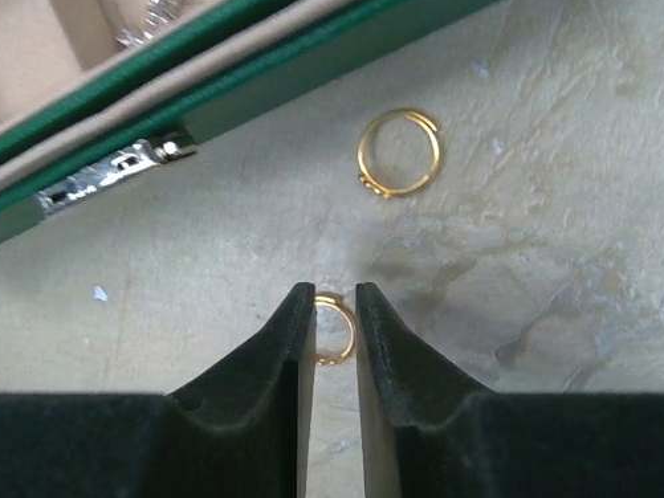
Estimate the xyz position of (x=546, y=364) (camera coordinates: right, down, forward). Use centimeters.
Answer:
(5.8, 3.1, 15.6)

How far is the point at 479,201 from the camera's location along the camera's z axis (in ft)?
0.488

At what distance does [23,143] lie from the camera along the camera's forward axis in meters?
0.118

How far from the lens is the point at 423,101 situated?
146 millimetres

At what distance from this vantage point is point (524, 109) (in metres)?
0.139

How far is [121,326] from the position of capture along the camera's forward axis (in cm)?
20.1

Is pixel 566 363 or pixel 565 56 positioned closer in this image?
pixel 565 56

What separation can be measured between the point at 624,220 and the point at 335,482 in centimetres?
12.1

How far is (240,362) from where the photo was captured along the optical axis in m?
0.092

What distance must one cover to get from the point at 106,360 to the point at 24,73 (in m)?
0.111

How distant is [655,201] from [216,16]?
10.8 centimetres

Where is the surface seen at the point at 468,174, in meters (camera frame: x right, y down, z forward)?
(0.035, -0.019, 0.148)

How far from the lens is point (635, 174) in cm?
13.5

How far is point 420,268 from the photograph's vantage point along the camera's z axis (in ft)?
0.522

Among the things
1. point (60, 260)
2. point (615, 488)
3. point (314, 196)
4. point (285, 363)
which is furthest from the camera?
point (60, 260)

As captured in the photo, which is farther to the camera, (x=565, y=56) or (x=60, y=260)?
(x=60, y=260)

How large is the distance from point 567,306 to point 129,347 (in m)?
0.144

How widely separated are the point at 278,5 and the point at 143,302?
0.127 meters

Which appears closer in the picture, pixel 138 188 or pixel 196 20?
pixel 196 20

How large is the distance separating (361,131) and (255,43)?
0.213 ft

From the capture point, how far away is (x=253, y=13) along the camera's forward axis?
0.096m

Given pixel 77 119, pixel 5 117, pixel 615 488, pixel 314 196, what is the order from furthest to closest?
pixel 314 196
pixel 5 117
pixel 77 119
pixel 615 488

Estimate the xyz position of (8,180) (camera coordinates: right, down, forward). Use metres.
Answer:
(-0.067, -0.014, 0.119)
